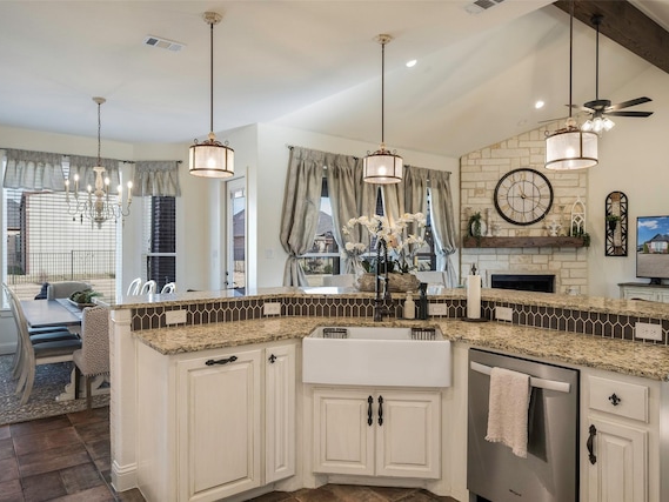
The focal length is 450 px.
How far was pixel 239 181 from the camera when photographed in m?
5.73

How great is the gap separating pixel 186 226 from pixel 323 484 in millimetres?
4518

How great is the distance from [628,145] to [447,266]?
317 centimetres

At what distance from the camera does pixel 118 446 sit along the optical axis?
8.30ft

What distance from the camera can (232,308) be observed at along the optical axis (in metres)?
2.90

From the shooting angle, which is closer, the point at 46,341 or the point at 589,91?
the point at 46,341

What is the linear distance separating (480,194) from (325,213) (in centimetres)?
291

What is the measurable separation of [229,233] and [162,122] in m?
1.59

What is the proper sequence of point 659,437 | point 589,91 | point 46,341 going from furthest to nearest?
point 589,91
point 46,341
point 659,437

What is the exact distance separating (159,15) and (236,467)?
2.64 m

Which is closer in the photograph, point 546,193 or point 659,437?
point 659,437

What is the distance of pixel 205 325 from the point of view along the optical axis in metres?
2.78

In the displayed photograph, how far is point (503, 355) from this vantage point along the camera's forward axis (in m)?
2.18

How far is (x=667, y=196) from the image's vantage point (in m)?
6.15

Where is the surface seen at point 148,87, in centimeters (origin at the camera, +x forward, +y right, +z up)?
(403, -163, 144)

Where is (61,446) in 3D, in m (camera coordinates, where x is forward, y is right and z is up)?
(3.09, -1.82, -1.31)

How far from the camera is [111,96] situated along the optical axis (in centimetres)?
427

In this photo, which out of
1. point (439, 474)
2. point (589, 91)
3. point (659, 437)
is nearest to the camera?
point (659, 437)

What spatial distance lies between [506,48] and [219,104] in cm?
313

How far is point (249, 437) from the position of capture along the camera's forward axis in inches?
92.2

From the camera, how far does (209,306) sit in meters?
2.83

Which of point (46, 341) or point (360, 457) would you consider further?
point (46, 341)

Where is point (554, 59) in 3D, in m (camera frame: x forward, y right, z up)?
(5.33, 2.63, 2.29)
